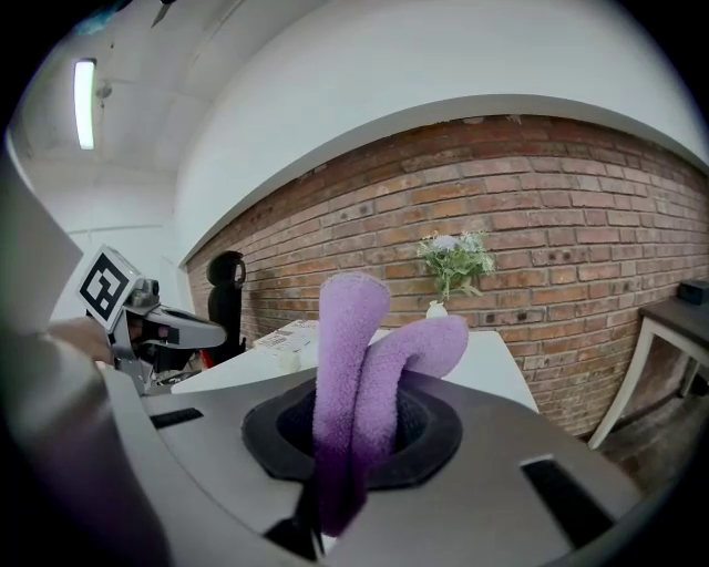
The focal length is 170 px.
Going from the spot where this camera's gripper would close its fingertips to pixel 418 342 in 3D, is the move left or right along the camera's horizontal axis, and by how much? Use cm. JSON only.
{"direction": "right", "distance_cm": 3.8}

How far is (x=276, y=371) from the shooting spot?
0.407 meters

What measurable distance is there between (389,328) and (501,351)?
37.0 centimetres

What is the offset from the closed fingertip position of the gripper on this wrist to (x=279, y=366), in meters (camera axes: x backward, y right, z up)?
(-0.265, -0.186, -0.157)

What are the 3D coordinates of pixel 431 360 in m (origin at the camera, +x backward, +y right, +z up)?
(-0.081, 0.040, -0.042)

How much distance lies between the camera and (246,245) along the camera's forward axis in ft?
3.182

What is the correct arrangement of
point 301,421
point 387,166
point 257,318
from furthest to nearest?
point 257,318 → point 387,166 → point 301,421

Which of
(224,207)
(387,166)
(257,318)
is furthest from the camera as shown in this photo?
(257,318)

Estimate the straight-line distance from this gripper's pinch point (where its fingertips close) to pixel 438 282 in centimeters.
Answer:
39.8

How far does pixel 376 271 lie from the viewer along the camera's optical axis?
59.9 centimetres

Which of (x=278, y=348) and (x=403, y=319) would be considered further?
(x=403, y=319)

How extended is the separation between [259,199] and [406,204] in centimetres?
75.5

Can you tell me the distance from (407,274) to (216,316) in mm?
738

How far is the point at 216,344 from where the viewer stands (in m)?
0.175

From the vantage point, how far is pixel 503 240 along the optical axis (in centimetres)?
39.8

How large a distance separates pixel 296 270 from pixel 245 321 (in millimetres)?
746

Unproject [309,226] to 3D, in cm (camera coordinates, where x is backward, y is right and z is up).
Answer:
(-70.7, -21.0, 24.9)

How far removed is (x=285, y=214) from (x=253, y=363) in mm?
682

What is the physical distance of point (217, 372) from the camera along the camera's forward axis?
0.386 metres

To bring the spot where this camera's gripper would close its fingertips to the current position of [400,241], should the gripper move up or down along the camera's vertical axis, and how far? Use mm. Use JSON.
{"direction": "up", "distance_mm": 189}

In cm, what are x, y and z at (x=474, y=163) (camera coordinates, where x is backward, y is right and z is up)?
(-39.3, 36.9, 37.4)

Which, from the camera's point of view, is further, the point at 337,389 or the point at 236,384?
the point at 236,384

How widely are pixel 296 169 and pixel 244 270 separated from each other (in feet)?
1.843

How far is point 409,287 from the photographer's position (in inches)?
21.75

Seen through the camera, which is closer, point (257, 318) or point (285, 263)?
point (285, 263)

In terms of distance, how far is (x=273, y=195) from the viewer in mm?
794

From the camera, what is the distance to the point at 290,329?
640 mm
